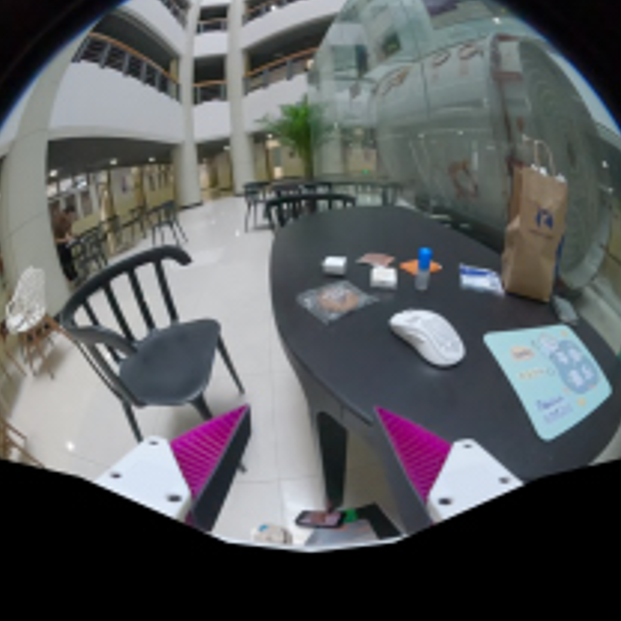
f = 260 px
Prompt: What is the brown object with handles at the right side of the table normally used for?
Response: It is a paper bag, used for carrying things such as shopping or food.

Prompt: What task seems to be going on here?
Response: A gripper seems to be getting ready to pick up or move one of the small items on the table.

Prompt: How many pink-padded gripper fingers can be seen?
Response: Two fingers.

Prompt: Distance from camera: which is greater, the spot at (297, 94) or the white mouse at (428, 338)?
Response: That would be the spot at (297, 94).

